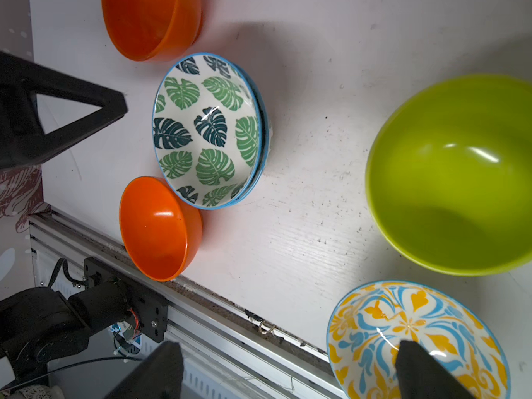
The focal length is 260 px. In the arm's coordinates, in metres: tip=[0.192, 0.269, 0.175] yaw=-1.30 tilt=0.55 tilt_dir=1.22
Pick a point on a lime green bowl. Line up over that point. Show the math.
Lime green bowl: at (477, 173)
Going straight down, the gripper lands at: (368, 240)
Error right in the picture ≈ 0.076 m
Error up in the picture ≈ 0.059 m
Picture right, in the arm's axes = (cos(yaw), sin(yaw)) = (cos(-1.30), sin(-1.30)) = (0.267, -0.964)
Picture up, in the arm's axes = (-sin(yaw), cos(yaw)) = (0.964, 0.267)
Move = error right × picture right + error up × picture up = 0.076 × (0.267, -0.964) + 0.059 × (0.964, 0.267) = (0.077, -0.058) m
Goal = tip + move = (0.192, 0.269) + (0.077, -0.058) = (0.269, 0.211) m
Length of the move = √(0.077² + (-0.058)²) = 0.096 m
Lined up before the move (within 0.02 m)? 0.096 ≥ 0.02, so no
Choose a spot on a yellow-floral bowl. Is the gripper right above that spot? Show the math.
Yellow-floral bowl: at (389, 311)
Going straight down, the gripper lands at: (368, 240)
Error right in the picture ≈ 0.023 m
Error up in the picture ≈ -0.058 m
Picture right, in the arm's axes = (cos(yaw), sin(yaw)) = (cos(-1.30), sin(-1.30)) = (0.267, -0.964)
Picture up, in the arm's axes = (-sin(yaw), cos(yaw)) = (0.964, 0.267)
Move = error right × picture right + error up × picture up = 0.023 × (0.267, -0.964) + (-0.058) × (0.964, 0.267) = (-0.050, -0.038) m
Goal = tip + move = (0.192, 0.269) + (-0.050, -0.038) = (0.142, 0.231) m
Length of the move = √((-0.050)² + (-0.038)²) = 0.063 m
Lined up (within 0.02 m)? 0.063 ≥ 0.02, so no
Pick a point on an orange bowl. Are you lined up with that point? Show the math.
Orange bowl: at (160, 223)
Going straight down, the gripper lands at: (368, 240)
Error right in the picture ≈ -0.242 m
Error up in the picture ≈ -0.003 m
Picture right, in the arm's axes = (cos(yaw), sin(yaw)) = (cos(-1.30), sin(-1.30)) = (0.267, -0.964)
Picture up, in the arm's axes = (-sin(yaw), cos(yaw)) = (0.964, 0.267)
Move = error right × picture right + error up × picture up = -0.242 × (0.267, -0.964) + (-0.003) × (0.964, 0.267) = (-0.068, 0.232) m
Goal = tip + move = (0.192, 0.269) + (-0.068, 0.232) = (0.124, 0.501) m
Length of the move = √((-0.068)² + 0.232²) = 0.242 m
Lined up (within 0.02 m)? 0.242 ≥ 0.02, so no
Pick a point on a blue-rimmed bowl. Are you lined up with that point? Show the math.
Blue-rimmed bowl: at (209, 118)
Going straight down, the gripper lands at: (368, 240)
Error right in the picture ≈ -0.155 m
Error up in the picture ≈ 0.106 m
Picture right, in the arm's axes = (cos(yaw), sin(yaw)) = (cos(-1.30), sin(-1.30)) = (0.267, -0.964)
Picture up, in the arm's axes = (-sin(yaw), cos(yaw)) = (0.964, 0.267)
Move = error right × picture right + error up × picture up = -0.155 × (0.267, -0.964) + 0.106 × (0.964, 0.267) = (0.061, 0.178) m
Goal = tip + move = (0.192, 0.269) + (0.061, 0.178) = (0.253, 0.447) m
Length of the move = √(0.061² + 0.178²) = 0.188 m
Lined up (within 0.02 m)? 0.188 ≥ 0.02, so no
